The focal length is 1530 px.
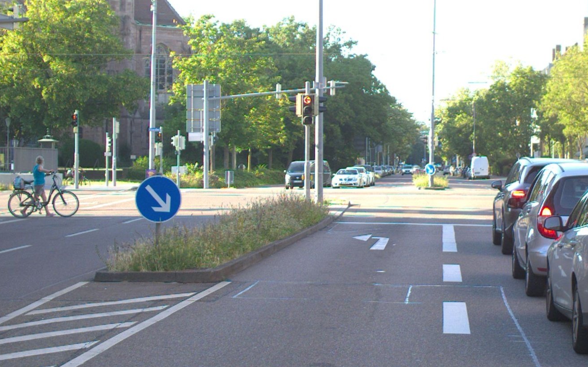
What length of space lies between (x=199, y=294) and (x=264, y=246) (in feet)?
19.6

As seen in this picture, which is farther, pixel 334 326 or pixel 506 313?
pixel 506 313

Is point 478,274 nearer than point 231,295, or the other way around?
point 231,295

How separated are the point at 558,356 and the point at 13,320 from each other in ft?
17.6

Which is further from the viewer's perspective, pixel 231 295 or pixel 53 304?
pixel 231 295

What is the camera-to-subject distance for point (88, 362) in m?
11.7

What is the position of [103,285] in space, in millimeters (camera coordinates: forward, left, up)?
(19082, 2369, -1258)

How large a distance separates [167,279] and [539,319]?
206 inches

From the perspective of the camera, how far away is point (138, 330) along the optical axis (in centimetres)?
1385

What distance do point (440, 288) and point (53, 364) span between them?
27.5ft

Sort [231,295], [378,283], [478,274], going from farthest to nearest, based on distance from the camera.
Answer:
1. [478,274]
2. [378,283]
3. [231,295]

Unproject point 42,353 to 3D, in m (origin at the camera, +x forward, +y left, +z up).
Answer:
(12.25, 2.01, -1.35)

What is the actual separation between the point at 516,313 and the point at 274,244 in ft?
28.0

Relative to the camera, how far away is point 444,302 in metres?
17.3

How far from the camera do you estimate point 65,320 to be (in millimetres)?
14835

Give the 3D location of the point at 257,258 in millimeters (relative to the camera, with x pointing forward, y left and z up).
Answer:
(21528, 513, -1056)

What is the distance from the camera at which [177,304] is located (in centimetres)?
1636

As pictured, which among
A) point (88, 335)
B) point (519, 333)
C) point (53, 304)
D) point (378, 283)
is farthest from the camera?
point (378, 283)

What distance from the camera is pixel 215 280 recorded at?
62.8 ft

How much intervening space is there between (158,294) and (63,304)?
139 cm

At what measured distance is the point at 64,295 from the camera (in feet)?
56.5

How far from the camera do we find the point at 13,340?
13.2 meters

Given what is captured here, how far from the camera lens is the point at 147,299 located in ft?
55.4
